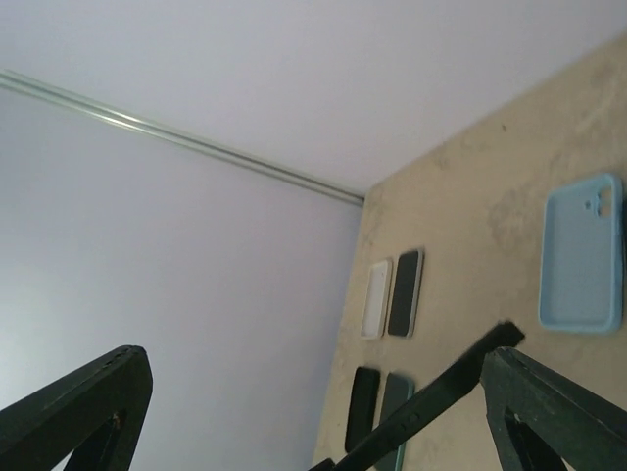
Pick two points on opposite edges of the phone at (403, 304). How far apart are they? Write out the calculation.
Actual size ≈ 14.6 cm
Edges: (399, 336), (412, 250)
Size in the image = sqrt((412 - 399)^2 + (336 - 250)^2) = 87 px
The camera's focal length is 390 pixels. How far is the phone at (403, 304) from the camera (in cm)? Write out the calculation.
Depth = focal length * actual size / size in the image = 390 * 14.6 / 87 = 65.4 cm
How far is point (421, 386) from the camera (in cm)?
55.0
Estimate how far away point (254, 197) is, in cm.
93.0
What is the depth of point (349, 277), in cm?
97.1
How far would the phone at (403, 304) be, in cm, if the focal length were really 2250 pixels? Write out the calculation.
Depth = focal length * actual size / size in the image = 2250 * 14.6 / 87 = 377.6 cm
